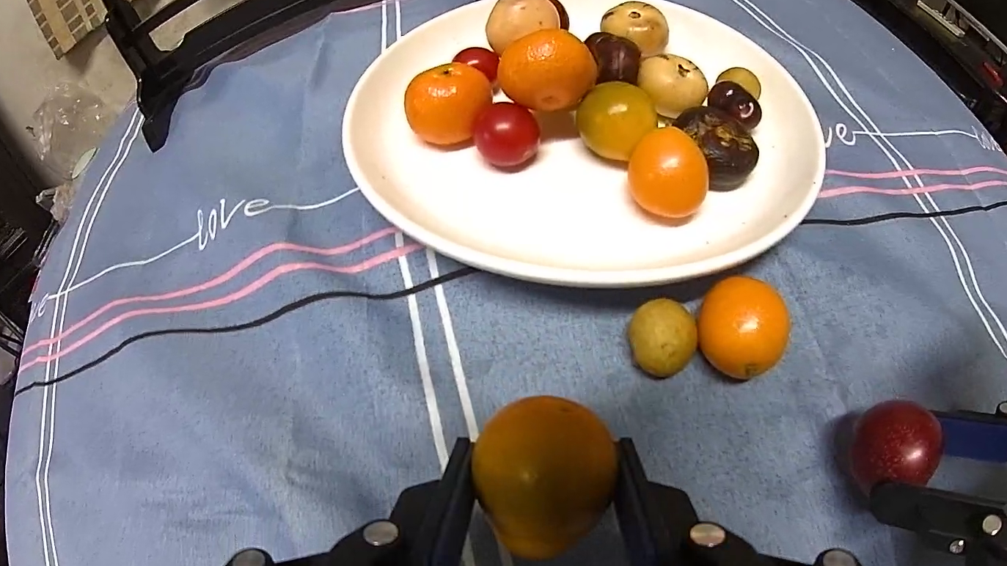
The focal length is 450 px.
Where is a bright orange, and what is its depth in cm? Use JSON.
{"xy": [745, 328], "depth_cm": 14.8}
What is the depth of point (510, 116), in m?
0.192
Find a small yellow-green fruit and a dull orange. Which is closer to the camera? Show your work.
Small yellow-green fruit: at (662, 336), depth ~ 15.8 cm
Dull orange: at (546, 472), depth ~ 9.8 cm
Comparison: 9.8 < 15.8
Answer: dull orange
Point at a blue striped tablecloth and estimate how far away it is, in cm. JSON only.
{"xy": [175, 382], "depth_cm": 17.2}
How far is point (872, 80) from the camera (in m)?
0.252
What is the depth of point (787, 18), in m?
0.284
